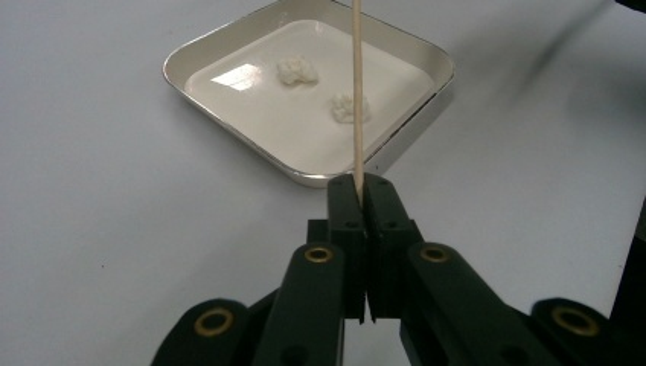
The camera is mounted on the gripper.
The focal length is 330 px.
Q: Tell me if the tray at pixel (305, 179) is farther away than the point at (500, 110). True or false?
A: False.
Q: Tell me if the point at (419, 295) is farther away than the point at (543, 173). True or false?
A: False.
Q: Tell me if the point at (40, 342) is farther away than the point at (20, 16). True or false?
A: False.
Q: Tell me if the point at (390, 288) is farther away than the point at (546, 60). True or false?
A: False.
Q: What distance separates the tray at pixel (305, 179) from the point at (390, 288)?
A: Approximately 3.8 inches.
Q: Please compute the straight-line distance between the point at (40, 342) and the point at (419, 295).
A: Approximately 5.9 inches.
